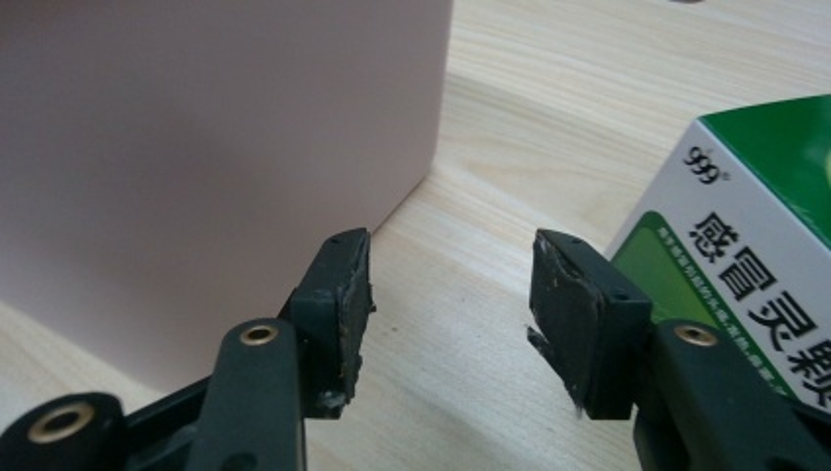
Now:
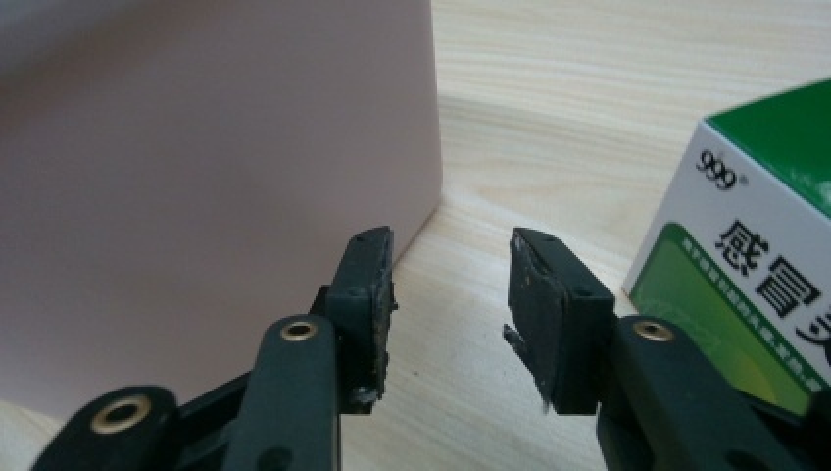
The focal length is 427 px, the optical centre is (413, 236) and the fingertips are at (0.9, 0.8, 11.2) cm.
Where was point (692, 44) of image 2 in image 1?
[675, 56]
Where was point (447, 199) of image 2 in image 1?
[437, 169]
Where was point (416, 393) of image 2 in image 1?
[394, 347]
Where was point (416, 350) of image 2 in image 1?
[396, 308]
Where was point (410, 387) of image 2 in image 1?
[388, 341]
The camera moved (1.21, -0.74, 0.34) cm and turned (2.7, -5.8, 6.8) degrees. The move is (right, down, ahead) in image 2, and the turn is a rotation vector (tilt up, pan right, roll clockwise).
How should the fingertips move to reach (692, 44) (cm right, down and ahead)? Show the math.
In image 1: (675, 56)
Lens distortion: small
With the camera's turn undone = (675, 56) rotated by (-2.7, 5.8, -6.8) degrees = (708, 34)
Shift in x = 708 - 692 = 16 px
Pixels from centre = 708 - 413 = 295 px
Depth = (focal length * move right - pixels from centre * move ahead) / shift = (427 * 1.21 - 295 * 0.34) / 16 = (516.67 - 100.3) / 16 = 416.37 / 16 = 26.0 cm
Right of the camera ≈ 17.2 cm
Down from the camera ≈ -11.9 cm
Offset = (right, down, depth) - fingertips = (17.2, -11.9, 26.0) - (0.9, 0.8, 11.2) = (16.3, -12.7, 14.8) cm
Between the fingers? no
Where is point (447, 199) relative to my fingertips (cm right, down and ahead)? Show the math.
In image 1: (437, 169)
Lens distortion: small
With the camera's turn undone = (437, 169) rotated by (-2.7, 5.8, -6.8) degrees = (473, 184)
Shift in x = 473 - 447 = 26 px
Pixels from centre = 473 - 413 = 60 px
Depth = (focal length * move right - pixels from centre * move ahead) / shift = (427 * 1.21 - 60 * 0.34) / 26 = (516.67 - 20.4) / 26 = 496.27 / 26 = 19.1 cm
Right of the camera = (x - centre x) * depth / focal length = (447 - 413) * 19.1 / 427 = 1.5 cm
Down from the camera = (y - centre y) * depth / focal length = (199 - 236) * 19.1 / 427 = -1.7 cm
Offset = (right, down, depth) - fingertips = (1.5, -1.7, 19.1) - (0.9, 0.8, 11.2) = (0.6, -2.5, 7.9) cm
Between the fingers? no
